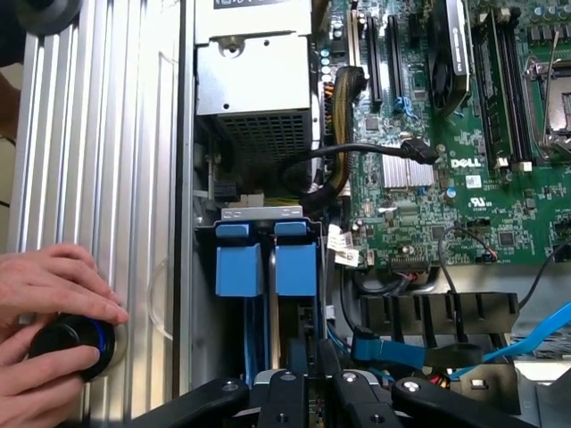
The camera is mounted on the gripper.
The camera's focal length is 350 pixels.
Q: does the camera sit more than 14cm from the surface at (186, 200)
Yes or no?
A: yes
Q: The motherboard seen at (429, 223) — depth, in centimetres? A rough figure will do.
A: 32cm
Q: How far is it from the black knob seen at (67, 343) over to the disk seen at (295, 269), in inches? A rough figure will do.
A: 9in
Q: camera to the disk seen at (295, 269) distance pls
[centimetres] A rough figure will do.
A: 18cm
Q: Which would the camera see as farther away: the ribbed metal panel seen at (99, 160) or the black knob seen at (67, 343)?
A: the ribbed metal panel
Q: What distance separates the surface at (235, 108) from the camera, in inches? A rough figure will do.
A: 8in
